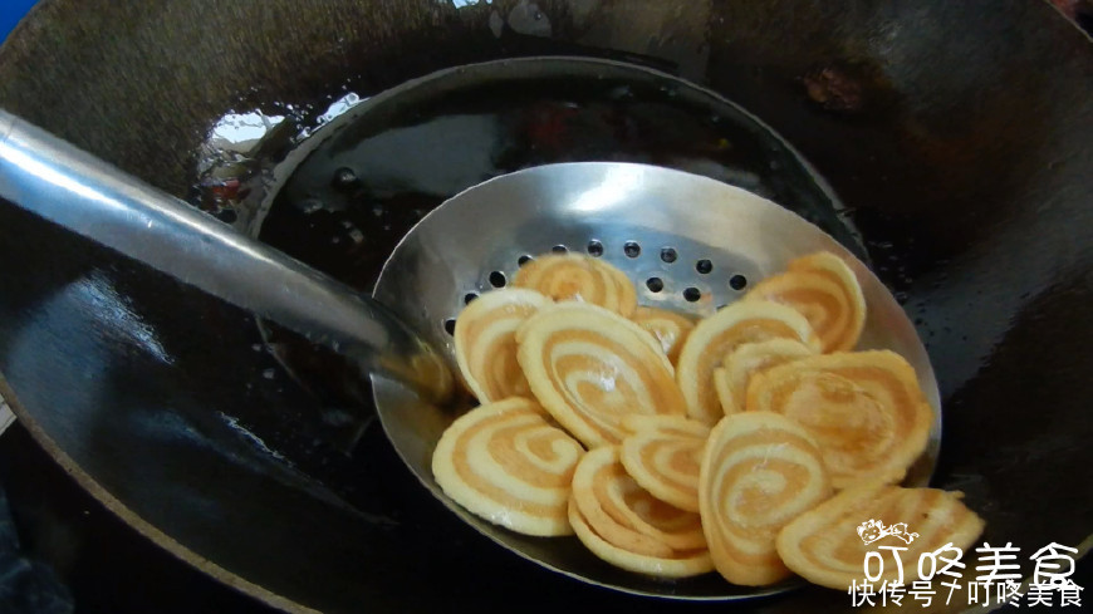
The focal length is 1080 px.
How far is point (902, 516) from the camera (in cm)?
35.4
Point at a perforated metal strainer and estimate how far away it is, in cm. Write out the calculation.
Position in the image: (665, 273)
Endpoints: (383, 303), (876, 278)
Size in the image = sqrt((876 - 383)^2 + (303 - 278)^2) = 494 px
Physical size: about 20.7 cm
Distance from the camera = focal length * physical size / size in the image = 1080 * 20.7 / 494 = 45.3 cm
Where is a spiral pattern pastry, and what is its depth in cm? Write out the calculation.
Position in the image: (885, 505)
Endpoints: (779, 550), (975, 515)
Size in the image = sqrt((975 - 779)^2 + (550 - 515)^2) = 199 px
Physical size: about 6.4 cm
Distance from the camera = focal length * physical size / size in the image = 1080 * 6.4 / 199 = 34.7 cm
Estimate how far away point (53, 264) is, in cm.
37.8
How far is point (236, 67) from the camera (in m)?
0.47
